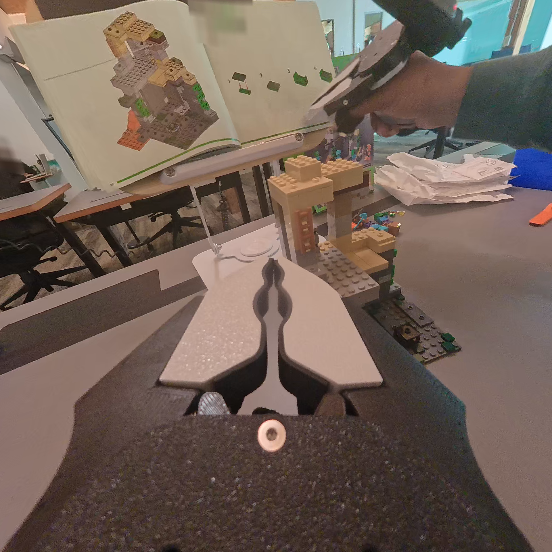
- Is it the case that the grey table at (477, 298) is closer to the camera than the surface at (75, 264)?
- yes
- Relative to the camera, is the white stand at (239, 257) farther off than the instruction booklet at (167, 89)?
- yes
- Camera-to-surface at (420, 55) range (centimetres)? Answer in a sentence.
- Relative to the camera, the surface at (420, 55) sits at a depth of 25.0 cm.
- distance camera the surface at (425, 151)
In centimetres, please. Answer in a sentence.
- From where the picture was taken, the surface at (425, 151) is about 334.8 cm away.
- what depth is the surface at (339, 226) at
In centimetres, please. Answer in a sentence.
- The distance between the lens and the surface at (339, 226) is 21.1 cm.
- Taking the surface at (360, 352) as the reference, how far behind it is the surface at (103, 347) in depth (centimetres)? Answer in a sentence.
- The extra depth of the surface at (103, 347) over the surface at (360, 352) is 23.4 cm.
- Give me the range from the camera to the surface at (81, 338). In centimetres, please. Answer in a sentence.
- From the viewpoint of this photo, the surface at (81, 338) is 32.9 cm away.
